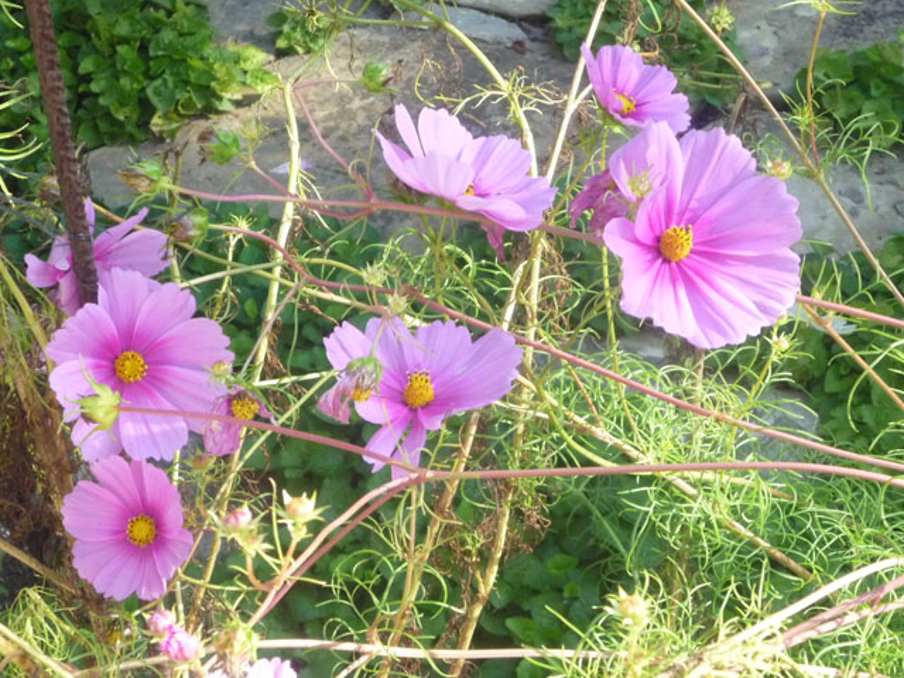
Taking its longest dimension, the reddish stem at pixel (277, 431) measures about 10 centimeters.
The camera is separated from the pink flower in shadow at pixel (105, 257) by 60 centimeters.
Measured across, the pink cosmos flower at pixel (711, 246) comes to 7 centimeters.
